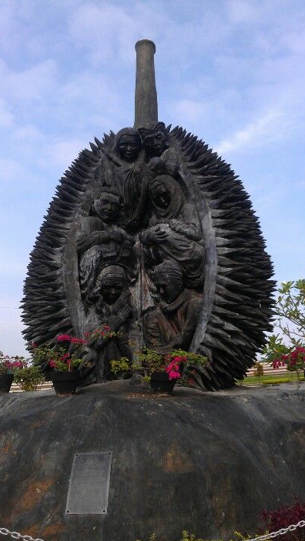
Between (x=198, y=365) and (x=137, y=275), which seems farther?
(x=137, y=275)

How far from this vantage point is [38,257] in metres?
7.81

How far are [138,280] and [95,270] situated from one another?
747mm

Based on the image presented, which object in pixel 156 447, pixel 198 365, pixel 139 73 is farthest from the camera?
pixel 139 73

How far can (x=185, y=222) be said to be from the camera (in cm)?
718

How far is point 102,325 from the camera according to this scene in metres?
6.83

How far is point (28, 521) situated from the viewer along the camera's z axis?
4.16 m

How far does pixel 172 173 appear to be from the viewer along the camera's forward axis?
749 centimetres

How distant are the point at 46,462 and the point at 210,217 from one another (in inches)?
153

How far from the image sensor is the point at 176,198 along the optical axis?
7.38m

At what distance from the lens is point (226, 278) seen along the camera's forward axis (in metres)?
6.54

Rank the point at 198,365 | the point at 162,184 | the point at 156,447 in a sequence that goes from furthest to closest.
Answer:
the point at 162,184 → the point at 198,365 → the point at 156,447

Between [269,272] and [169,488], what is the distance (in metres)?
3.79

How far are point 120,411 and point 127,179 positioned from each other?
4.02 meters

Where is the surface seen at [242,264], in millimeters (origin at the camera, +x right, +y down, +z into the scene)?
(1165, -81, 6680)

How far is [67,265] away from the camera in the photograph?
7.42 meters

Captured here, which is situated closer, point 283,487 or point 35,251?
point 283,487

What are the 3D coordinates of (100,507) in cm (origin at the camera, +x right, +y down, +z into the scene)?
(-41, 187, 406)

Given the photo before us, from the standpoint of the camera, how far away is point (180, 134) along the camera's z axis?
308 inches

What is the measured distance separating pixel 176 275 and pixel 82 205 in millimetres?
2045

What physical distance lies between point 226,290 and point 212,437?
225 cm

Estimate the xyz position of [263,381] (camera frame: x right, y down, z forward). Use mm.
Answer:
(3496, 3482, 16164)
